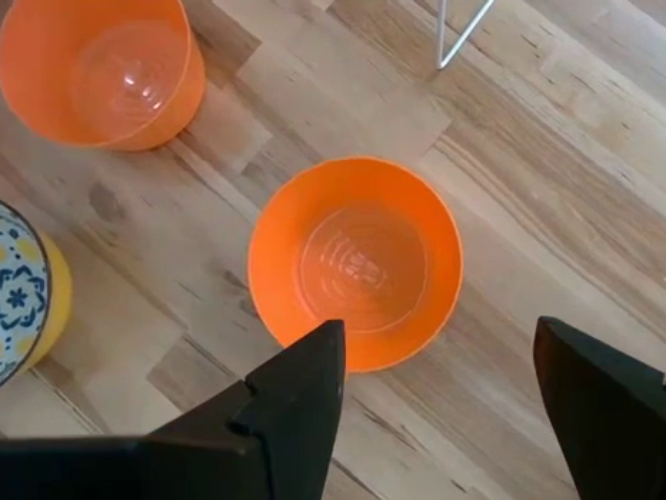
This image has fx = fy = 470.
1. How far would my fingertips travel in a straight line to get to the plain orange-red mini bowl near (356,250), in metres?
around 0.197 m
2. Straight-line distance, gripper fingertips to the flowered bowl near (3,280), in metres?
around 0.337 m
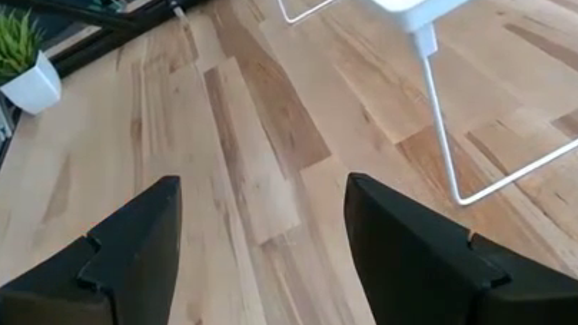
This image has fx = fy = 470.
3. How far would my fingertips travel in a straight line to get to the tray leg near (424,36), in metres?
around 0.144 m
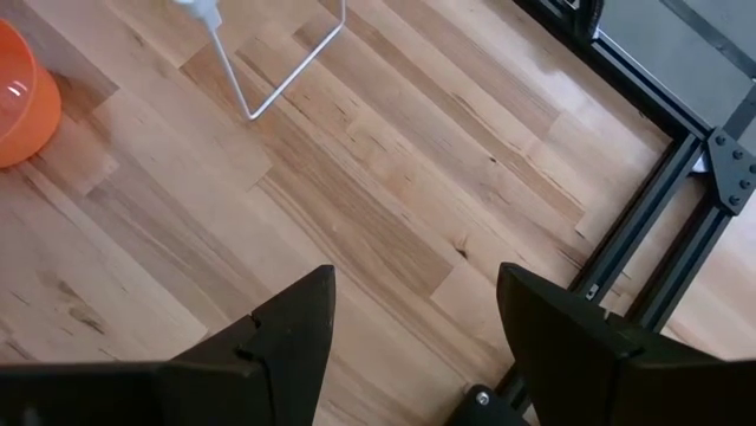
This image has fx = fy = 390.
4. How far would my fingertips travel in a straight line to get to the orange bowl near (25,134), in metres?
around 0.322 m
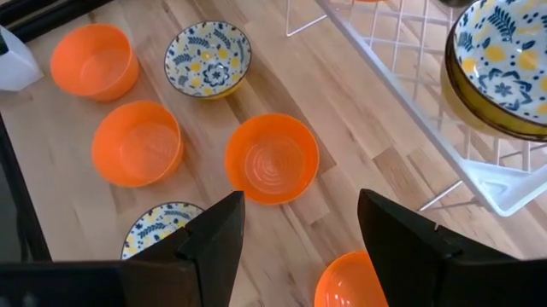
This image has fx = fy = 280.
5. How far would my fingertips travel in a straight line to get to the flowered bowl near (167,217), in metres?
around 0.296 m
